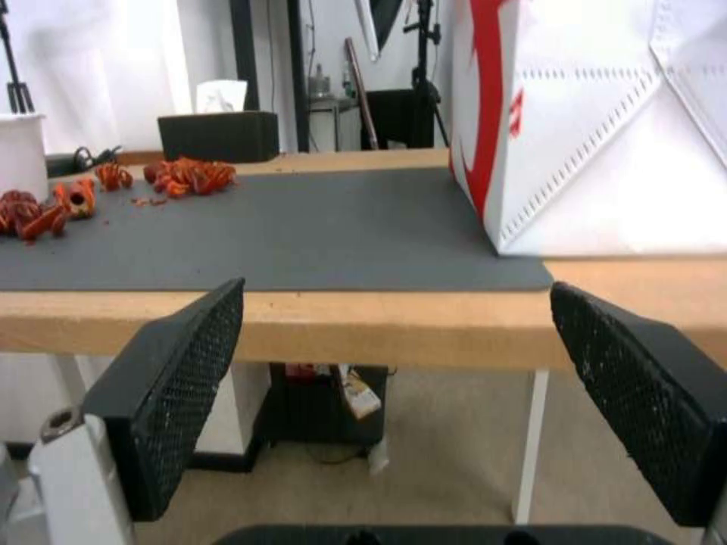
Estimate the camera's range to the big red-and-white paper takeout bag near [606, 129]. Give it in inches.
approximately 9.2 inches
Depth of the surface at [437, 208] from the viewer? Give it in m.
approximately 0.396 meters
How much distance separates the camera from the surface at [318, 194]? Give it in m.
approximately 0.490 meters
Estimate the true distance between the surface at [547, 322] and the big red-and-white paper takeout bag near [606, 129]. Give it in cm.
approximately 11.4 centimeters
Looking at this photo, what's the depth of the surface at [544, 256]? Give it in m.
approximately 0.261 meters
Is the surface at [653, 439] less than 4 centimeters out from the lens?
no
